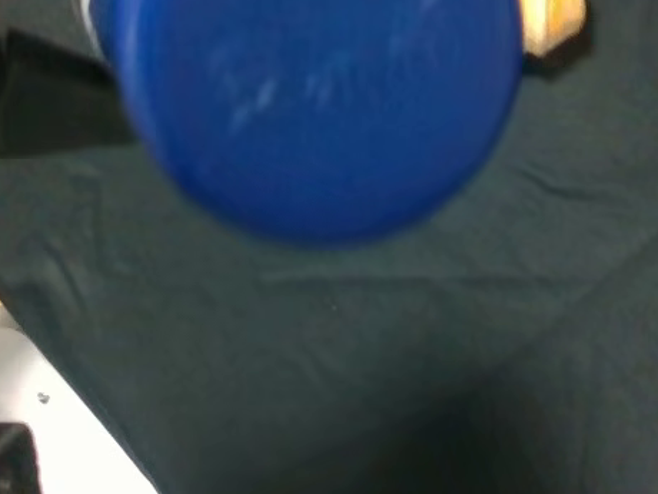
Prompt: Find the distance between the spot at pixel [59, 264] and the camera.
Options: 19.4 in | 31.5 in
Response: 19.4 in

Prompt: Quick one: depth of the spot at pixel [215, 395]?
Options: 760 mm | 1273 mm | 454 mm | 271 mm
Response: 454 mm

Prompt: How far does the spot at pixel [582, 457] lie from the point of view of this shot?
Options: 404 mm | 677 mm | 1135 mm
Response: 404 mm

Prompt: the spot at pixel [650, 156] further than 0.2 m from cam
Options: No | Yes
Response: Yes

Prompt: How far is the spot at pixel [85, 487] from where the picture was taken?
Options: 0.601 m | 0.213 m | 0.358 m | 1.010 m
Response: 0.601 m

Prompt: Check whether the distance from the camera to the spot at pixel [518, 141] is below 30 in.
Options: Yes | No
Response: Yes

